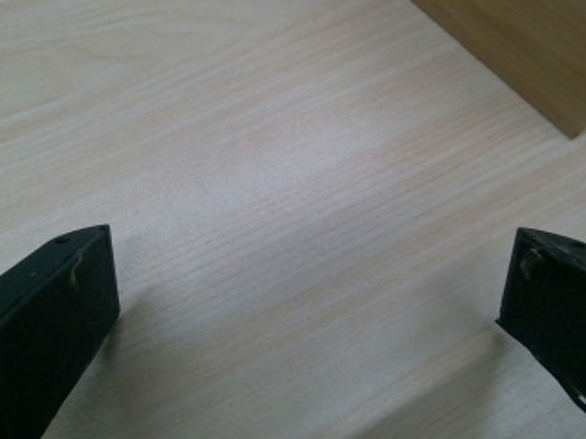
(1) Would pixel (528, 253) be more than 2 inches from the camera in this shot?
Options: No | Yes
Solution: Yes
(2) I need to know which is nearer the camera, pixel (156, 330) or pixel (356, 143).
Options: pixel (156, 330) | pixel (356, 143)
Solution: pixel (156, 330)
(3) What's the camera's distance to pixel (28, 134)?
Options: 3.3 inches | 7.5 inches | 5.0 inches | 2.2 inches
Solution: 5.0 inches
(4) If I'm looking through this camera, how far away is pixel (0, 269)?
Options: 7.4 inches | 13.0 inches | 4.2 inches | 2.4 inches
Solution: 4.2 inches
(5) Looking at this photo, what's the depth of pixel (537, 163)?
Options: 9.3 inches | 5.1 inches
Solution: 5.1 inches
(6) If I'm looking through this camera, how far away is pixel (119, 119)?
Options: 5.2 inches | 1.1 inches | 2.4 inches
Solution: 5.2 inches
(7) Compute the norm of the vector from pixel (537, 163) to pixel (156, 330).
Options: 4.9 inches | 3.5 inches
Solution: 4.9 inches
